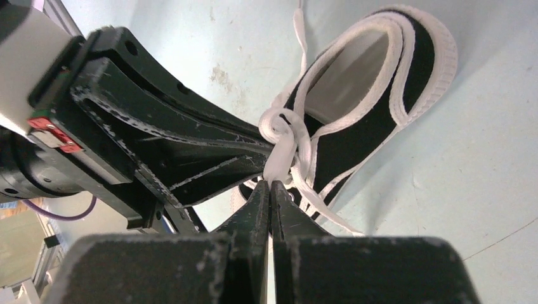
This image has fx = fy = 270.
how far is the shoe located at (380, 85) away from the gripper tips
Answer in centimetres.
7.9 cm
